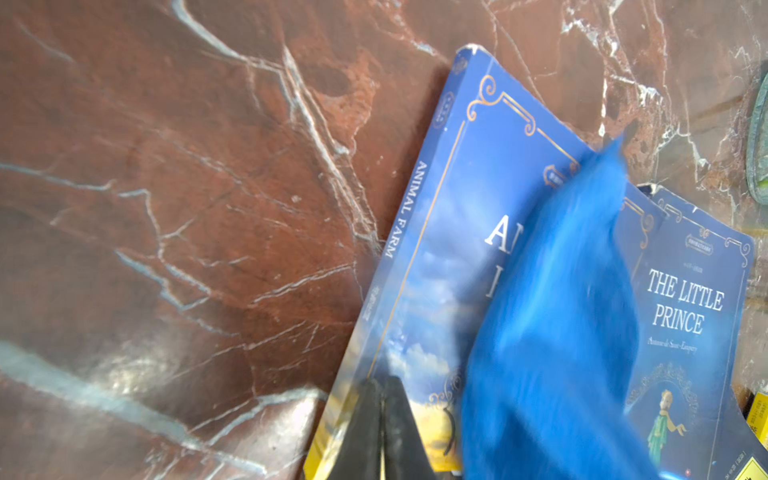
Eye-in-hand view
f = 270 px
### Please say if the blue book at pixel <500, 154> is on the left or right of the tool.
right

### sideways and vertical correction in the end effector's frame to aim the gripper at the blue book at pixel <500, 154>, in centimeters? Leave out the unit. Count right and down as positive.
[4.9, -6.7]

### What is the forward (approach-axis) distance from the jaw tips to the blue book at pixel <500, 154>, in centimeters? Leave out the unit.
5.2

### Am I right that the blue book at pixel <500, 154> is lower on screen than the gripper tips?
no

